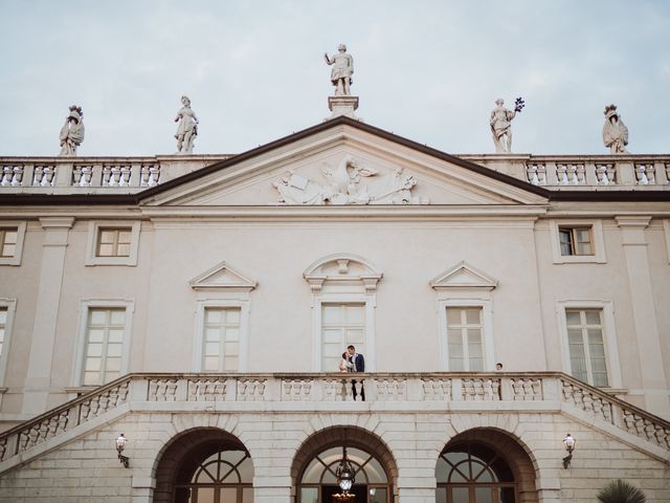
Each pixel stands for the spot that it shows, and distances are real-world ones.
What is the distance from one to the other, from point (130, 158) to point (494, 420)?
1357 cm

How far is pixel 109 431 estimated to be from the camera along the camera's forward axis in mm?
18344

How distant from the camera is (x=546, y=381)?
18688mm

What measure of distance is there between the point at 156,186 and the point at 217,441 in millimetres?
7846

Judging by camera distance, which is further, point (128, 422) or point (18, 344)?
point (18, 344)

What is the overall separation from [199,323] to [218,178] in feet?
14.8

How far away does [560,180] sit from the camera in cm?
2362

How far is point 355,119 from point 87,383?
11141 millimetres

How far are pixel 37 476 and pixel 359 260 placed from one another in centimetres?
1016

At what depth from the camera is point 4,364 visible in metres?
21.5

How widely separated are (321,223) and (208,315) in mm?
4299

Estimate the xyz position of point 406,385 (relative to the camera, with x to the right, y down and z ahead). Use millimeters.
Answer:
(1766, 3288, 18719)

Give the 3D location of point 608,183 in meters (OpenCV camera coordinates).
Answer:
(8.48, -2.09, 23.53)

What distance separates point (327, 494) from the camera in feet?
65.9

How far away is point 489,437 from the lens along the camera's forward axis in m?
19.9

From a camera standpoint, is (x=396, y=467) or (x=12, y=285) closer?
(x=396, y=467)

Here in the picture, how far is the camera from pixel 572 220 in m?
23.0

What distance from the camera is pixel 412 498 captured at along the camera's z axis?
17969 millimetres

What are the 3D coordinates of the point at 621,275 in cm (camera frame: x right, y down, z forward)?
(841, 69, 2231)

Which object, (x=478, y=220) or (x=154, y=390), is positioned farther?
(x=478, y=220)

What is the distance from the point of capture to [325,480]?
2014cm
